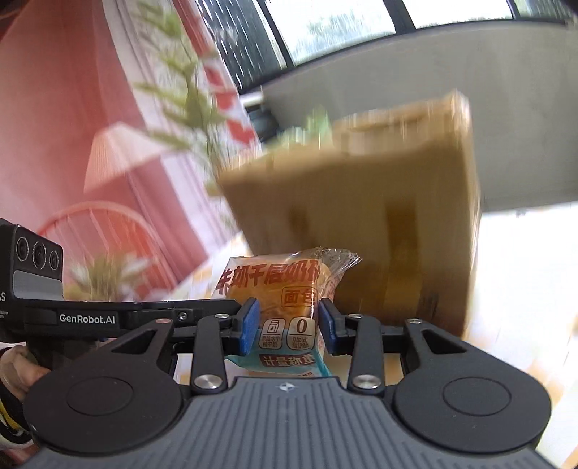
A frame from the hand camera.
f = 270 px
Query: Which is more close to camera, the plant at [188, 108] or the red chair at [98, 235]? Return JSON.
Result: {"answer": "red chair"}
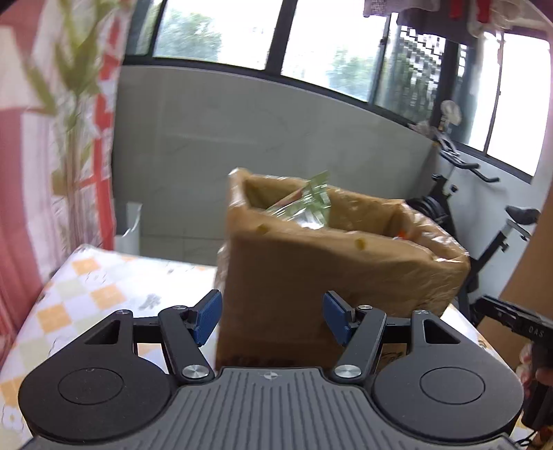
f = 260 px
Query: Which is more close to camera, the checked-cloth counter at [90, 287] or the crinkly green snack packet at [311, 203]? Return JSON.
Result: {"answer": "crinkly green snack packet"}
